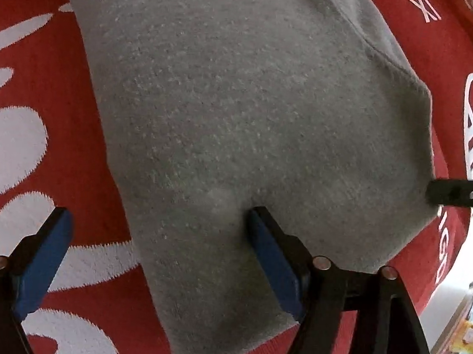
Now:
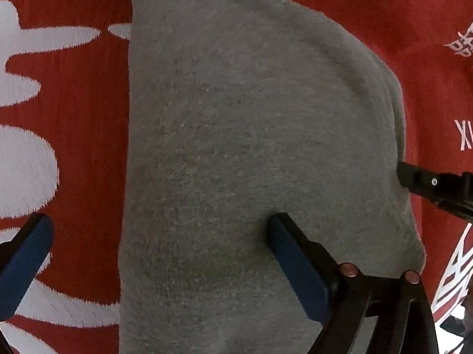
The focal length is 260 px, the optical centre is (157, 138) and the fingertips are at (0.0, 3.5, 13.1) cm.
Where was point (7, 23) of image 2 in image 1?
out of view
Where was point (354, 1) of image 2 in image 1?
out of view
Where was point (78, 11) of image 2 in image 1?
[29, 5]
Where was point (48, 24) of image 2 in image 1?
[7, 25]
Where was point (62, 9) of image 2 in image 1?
[16, 8]
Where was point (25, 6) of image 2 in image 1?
out of view
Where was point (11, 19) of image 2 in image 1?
out of view
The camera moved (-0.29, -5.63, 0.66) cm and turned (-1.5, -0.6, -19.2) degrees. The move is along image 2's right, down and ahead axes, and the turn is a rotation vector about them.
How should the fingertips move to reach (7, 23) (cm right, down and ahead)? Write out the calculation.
In image 1: out of view, so can't triangulate
Estimated depth ≈ 15.7 cm
Right of the camera ≈ -11.2 cm
Down from the camera ≈ -8.6 cm
From the fingertips = (right, down, depth) − fingertips = (-11.2, -8.6, 15.7) − (0.0, 3.5, 13.1) = (-11.2, -12.1, 2.6) cm
Is that point where the fingertips would close? no
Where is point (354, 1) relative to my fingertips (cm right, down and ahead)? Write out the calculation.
In image 1: out of view, so can't triangulate
Estimated depth ≈ 17.6 cm
Right of the camera ≈ 19.6 cm
Down from the camera ≈ -13.7 cm
From the fingertips = (right, down, depth) − fingertips = (19.6, -13.7, 17.6) − (0.0, 3.5, 13.1) = (19.6, -17.2, 4.5) cm
Is that point where the fingertips would close? no
